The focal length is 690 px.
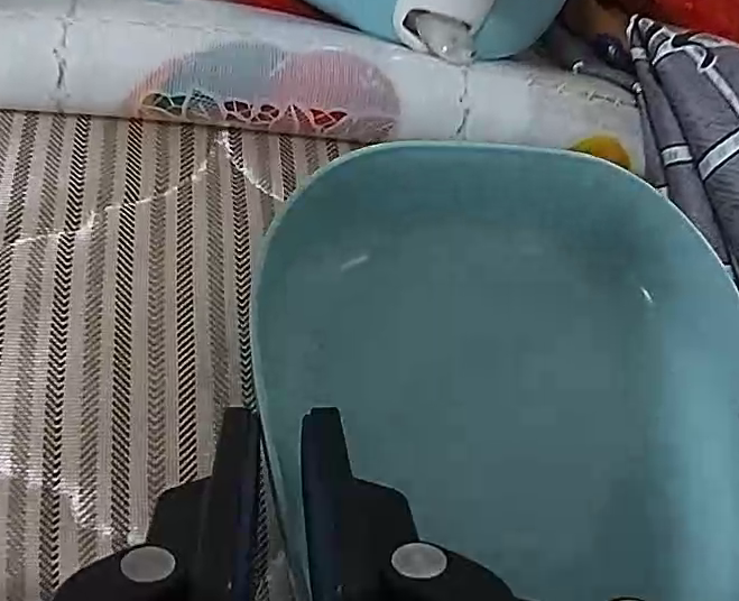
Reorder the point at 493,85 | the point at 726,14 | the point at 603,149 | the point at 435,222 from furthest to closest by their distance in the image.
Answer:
the point at 726,14
the point at 603,149
the point at 493,85
the point at 435,222

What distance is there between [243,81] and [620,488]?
5.89 inches

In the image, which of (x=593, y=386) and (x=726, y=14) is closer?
(x=593, y=386)

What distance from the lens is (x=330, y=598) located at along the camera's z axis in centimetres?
7.7

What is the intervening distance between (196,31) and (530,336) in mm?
124

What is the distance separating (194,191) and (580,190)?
0.350ft

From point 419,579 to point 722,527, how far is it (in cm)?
12.1

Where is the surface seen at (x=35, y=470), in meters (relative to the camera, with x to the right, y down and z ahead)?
(-0.074, 0.039, 0.138)

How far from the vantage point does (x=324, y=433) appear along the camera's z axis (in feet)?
0.343

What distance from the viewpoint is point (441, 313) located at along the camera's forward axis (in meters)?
0.159

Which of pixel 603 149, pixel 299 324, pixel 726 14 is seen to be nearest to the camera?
pixel 299 324

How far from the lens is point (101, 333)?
16.0 centimetres

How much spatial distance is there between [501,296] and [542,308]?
0.012 metres

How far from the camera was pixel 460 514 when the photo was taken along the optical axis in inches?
5.73

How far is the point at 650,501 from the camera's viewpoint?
0.535ft

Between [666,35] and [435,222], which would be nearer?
[435,222]

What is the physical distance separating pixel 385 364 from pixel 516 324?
3.8 centimetres

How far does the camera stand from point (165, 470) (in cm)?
15.1

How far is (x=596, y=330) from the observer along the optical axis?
17.4cm

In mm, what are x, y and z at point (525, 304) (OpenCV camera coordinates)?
(39, 1, 168)

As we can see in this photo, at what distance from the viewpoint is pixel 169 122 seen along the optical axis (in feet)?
0.649

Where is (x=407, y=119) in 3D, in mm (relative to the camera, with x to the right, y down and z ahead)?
(12, -55, 208)

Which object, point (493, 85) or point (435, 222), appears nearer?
point (435, 222)
